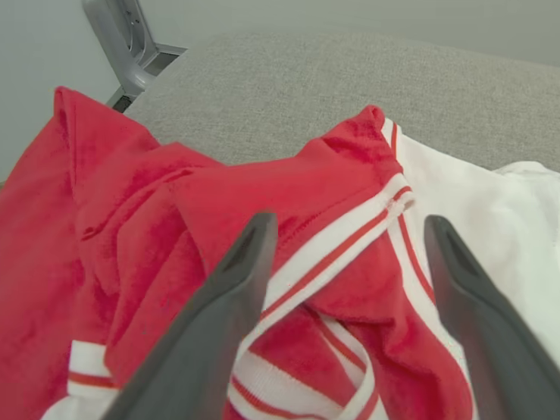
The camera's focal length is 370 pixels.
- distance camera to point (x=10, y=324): 18.1 cm.
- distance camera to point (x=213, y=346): 7.2 cm.
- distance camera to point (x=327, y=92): 26.4 cm.
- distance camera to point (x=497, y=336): 6.5 cm.
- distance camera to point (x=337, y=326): 13.9 cm.
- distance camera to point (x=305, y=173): 16.0 cm.
